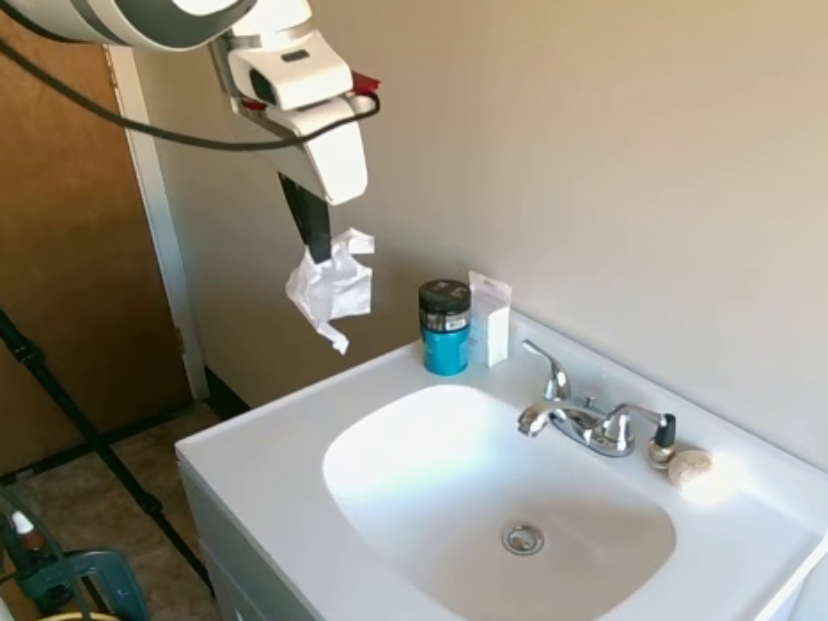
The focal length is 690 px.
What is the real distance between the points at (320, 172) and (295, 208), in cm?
12.6
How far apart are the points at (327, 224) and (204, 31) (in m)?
0.230
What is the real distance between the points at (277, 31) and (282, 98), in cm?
6.0
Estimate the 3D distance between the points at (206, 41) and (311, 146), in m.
0.099
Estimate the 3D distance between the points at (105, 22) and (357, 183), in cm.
19.9
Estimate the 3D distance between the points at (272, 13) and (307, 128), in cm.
8.9
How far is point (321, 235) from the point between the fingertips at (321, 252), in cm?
2.6
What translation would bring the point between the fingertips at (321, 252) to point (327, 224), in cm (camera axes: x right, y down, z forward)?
1.2, -2.3, -2.6
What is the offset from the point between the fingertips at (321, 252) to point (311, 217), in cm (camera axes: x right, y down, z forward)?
0.1, -2.5, -4.3
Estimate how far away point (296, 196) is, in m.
0.648
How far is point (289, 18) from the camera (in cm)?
53.5
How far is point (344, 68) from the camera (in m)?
0.539
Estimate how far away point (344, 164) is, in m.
0.561
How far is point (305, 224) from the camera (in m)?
0.665
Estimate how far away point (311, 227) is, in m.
0.666
